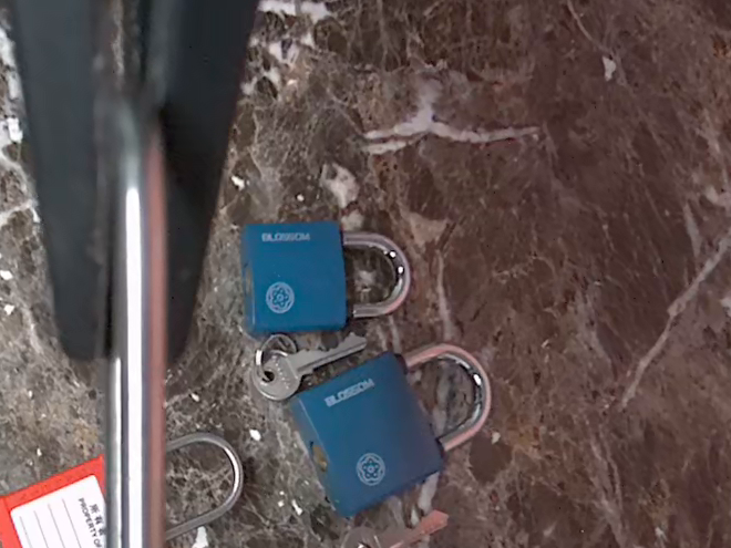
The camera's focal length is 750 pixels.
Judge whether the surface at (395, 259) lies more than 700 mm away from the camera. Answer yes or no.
No

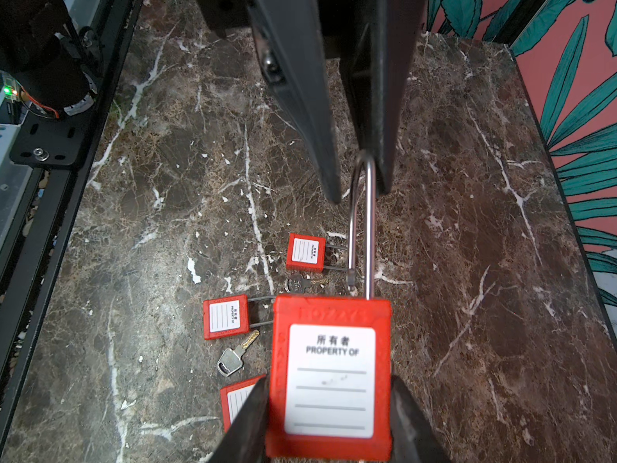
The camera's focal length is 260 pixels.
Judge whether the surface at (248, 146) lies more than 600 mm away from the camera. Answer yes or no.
No

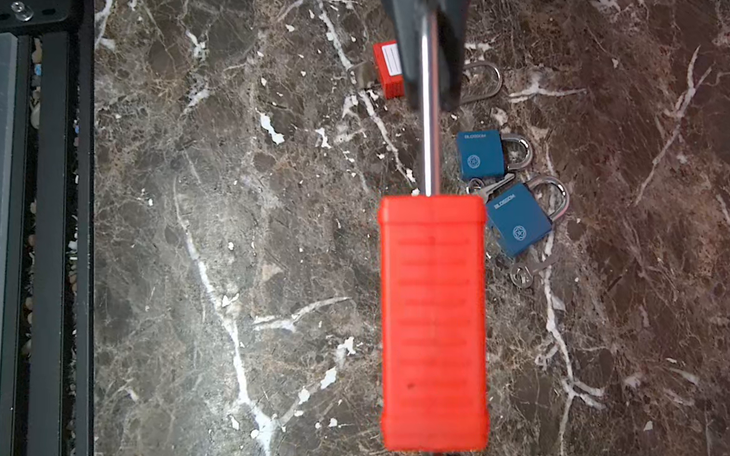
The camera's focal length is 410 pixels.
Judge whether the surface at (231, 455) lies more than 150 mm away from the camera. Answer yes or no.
Yes

